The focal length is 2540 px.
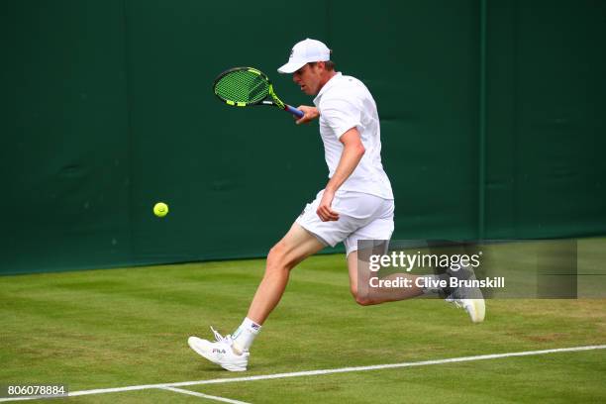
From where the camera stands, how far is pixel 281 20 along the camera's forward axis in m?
24.1

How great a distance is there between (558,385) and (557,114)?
1492cm

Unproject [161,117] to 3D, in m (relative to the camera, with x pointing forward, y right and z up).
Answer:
(23.00, -1.28, 0.77)

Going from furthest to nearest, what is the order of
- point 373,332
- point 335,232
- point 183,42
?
1. point 183,42
2. point 373,332
3. point 335,232

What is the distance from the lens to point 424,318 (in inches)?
672

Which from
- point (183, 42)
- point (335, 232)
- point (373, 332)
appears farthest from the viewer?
point (183, 42)

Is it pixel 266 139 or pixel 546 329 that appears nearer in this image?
pixel 546 329

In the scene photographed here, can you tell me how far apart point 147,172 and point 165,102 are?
0.66 m

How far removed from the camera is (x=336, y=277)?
21516 mm

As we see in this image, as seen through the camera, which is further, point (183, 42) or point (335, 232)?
point (183, 42)

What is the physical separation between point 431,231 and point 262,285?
12.7 m

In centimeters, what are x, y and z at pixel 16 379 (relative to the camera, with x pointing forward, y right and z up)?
(1309, -148, -92)

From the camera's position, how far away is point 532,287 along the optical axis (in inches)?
791

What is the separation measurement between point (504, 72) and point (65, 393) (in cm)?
1477

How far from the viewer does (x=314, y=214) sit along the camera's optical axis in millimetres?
13430

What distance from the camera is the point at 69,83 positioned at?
869 inches

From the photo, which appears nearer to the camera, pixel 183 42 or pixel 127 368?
pixel 127 368

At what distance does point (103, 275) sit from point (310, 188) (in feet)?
10.6

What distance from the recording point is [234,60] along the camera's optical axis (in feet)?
77.4

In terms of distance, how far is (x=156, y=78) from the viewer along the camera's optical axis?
2291 centimetres

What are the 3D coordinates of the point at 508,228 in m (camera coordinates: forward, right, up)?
(26.83, 2.17, -0.28)

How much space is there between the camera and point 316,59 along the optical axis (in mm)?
13484

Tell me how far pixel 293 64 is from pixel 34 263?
912 centimetres
